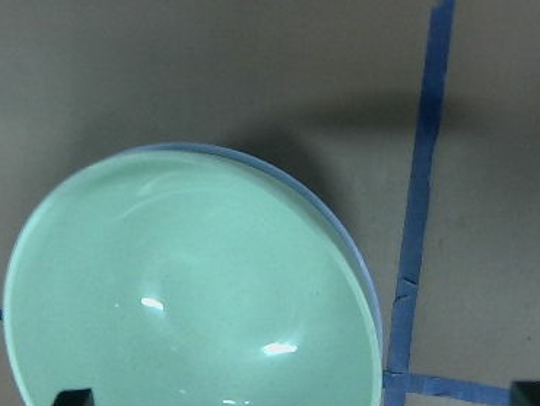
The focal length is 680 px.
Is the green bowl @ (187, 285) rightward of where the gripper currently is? no
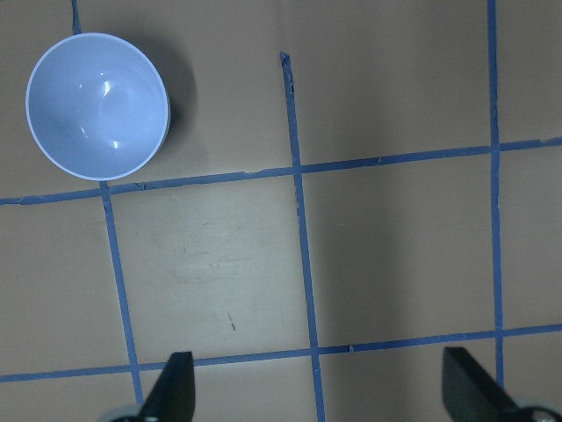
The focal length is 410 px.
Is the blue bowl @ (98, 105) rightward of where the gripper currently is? no
